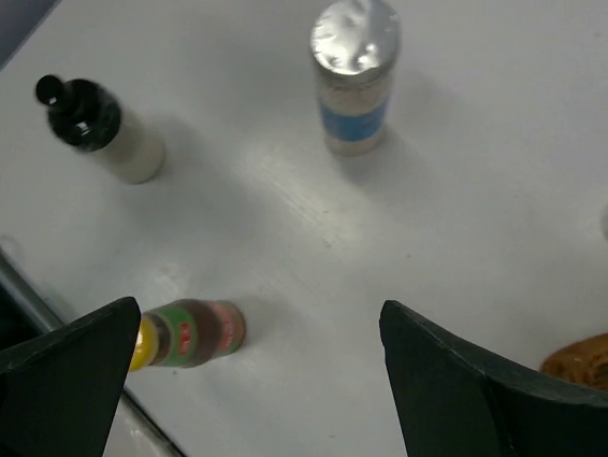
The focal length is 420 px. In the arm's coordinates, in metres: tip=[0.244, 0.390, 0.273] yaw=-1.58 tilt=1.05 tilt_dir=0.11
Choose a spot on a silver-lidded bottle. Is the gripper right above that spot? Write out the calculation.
Silver-lidded bottle: pixel (353, 73)
Spot straight below the gripper: (322, 320)
Offset right in the image ≈ 0.036 m
Offset up in the image ≈ 0.149 m
Image right, in the arm's axes = (cos(yaw), sin(yaw)) = (cos(-1.58), sin(-1.58)) = (-0.009, -1.000)
Image up, in the arm's axes = (-sin(yaw), cos(yaw)) = (1.000, -0.009)
Move = offset right * image right + offset up * image up = 0.036 * (-0.009, -1.000) + 0.149 * (1.000, -0.009) = (0.149, -0.037) m
Goal = tip + move = (0.244, 0.390) + (0.149, -0.037) = (0.393, 0.353) m
Length of the move = sqrt(0.149^2 + (-0.037)^2) = 0.154 m
Lined up (within 0.02 m)? 0.154 >= 0.02, so no
